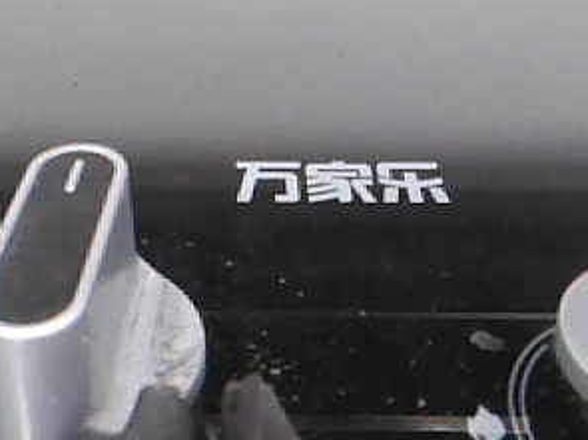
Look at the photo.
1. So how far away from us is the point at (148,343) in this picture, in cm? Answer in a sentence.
From where the picture was taken, the point at (148,343) is about 15.4 cm away.
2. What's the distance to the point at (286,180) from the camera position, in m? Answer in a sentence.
The camera is separated from the point at (286,180) by 0.230 m.
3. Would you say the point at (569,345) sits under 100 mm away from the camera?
No.
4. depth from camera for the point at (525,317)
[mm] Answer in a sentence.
In this image, the depth of the point at (525,317) is roughly 196 mm.
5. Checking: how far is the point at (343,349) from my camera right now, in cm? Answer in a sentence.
The distance between the lens and the point at (343,349) is 18.6 cm.
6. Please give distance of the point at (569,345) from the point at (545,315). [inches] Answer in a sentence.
The distance of the point at (569,345) from the point at (545,315) is about 1.3 in.
